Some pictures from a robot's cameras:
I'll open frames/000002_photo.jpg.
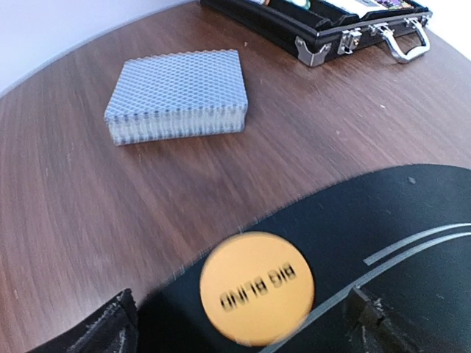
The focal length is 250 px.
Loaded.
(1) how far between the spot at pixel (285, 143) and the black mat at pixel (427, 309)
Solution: 4.9 inches
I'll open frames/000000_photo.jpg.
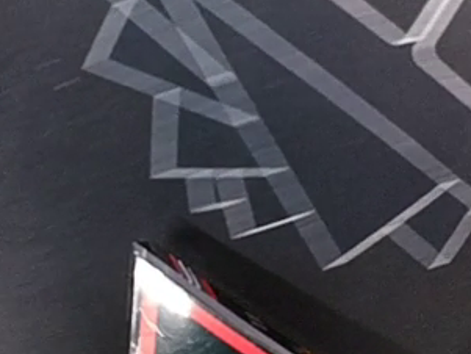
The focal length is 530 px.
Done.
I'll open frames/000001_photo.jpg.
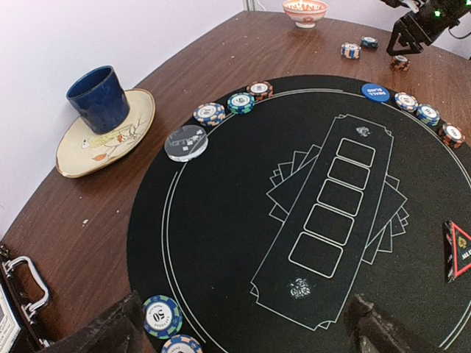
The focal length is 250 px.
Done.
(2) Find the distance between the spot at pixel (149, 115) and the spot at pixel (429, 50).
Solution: 25.8 inches
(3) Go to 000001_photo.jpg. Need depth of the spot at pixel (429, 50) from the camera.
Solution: 17.1 inches
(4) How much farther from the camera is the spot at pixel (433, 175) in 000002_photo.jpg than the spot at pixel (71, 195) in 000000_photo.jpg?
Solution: 0.9 inches
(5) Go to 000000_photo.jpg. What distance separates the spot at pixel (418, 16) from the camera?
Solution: 4.7 inches
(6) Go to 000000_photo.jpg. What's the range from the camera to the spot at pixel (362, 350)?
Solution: 4.5 inches
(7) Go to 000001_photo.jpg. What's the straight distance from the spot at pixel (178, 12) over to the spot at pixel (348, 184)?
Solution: 21.6 inches
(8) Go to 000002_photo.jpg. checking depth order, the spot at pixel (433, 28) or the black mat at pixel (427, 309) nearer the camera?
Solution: the black mat at pixel (427, 309)
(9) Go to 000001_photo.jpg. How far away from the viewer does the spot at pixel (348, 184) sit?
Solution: 10.3 inches
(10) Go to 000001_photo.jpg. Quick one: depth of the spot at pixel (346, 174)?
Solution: 10.6 inches
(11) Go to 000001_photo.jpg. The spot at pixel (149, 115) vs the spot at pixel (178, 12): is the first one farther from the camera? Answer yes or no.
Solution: no
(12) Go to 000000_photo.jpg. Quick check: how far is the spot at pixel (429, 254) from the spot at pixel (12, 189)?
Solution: 3.7 inches
